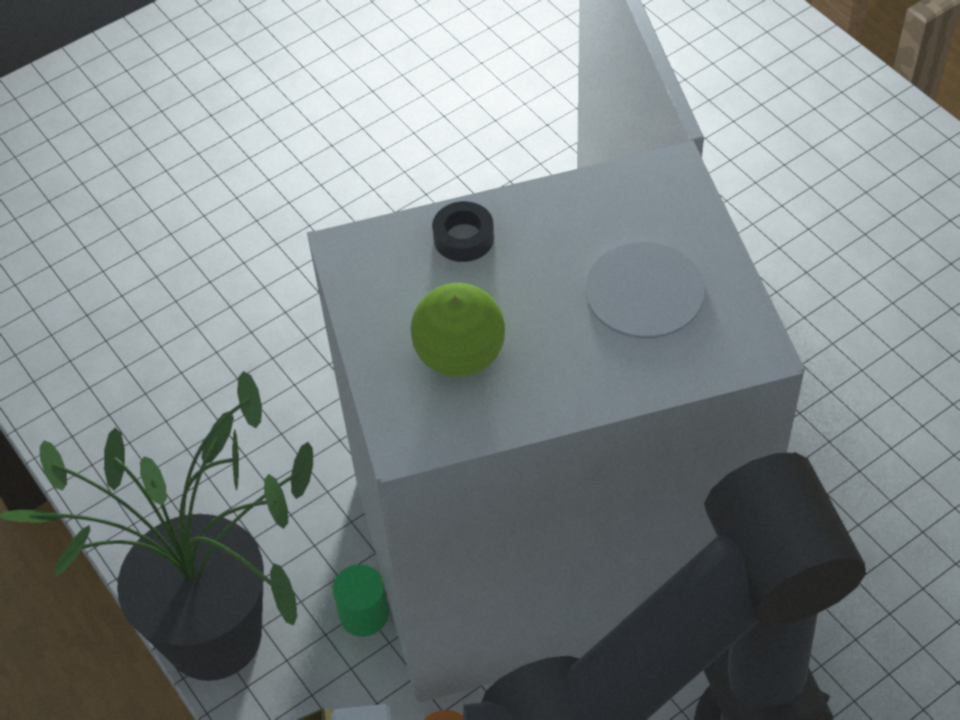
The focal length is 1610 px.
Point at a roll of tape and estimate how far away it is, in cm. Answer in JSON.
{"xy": [462, 217], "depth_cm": 142.2}
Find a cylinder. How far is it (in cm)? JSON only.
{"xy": [360, 600], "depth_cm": 163.3}
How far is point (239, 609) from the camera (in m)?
1.555
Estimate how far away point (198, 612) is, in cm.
155.5
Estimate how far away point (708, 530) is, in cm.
150.2
